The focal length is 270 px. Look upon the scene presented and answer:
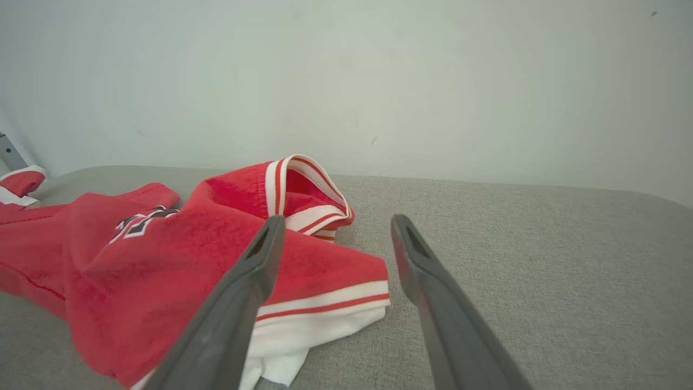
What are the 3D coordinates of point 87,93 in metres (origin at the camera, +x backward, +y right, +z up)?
(-0.601, -0.607, 0.239)

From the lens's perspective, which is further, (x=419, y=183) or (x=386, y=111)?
(x=386, y=111)

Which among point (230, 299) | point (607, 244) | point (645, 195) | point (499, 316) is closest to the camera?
point (230, 299)

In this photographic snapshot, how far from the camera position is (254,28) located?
447 millimetres

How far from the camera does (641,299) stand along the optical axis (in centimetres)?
18.7

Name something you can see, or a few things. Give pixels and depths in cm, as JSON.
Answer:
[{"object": "garment", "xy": [227, 238], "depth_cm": 14.2}]

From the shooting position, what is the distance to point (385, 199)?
1.045 ft

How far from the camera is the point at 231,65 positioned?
19.29 inches

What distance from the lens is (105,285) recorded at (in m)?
0.15

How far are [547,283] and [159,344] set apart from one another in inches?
10.47

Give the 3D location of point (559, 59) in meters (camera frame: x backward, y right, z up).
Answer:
(-0.374, 0.310, 0.196)

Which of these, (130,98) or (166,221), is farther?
(130,98)

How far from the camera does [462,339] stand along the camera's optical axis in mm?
61

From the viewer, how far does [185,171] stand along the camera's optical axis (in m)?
0.44

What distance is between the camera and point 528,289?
200 millimetres

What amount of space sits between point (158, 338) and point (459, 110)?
0.47 meters

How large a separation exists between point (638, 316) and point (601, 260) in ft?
0.18

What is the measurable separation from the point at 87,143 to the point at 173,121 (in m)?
0.33
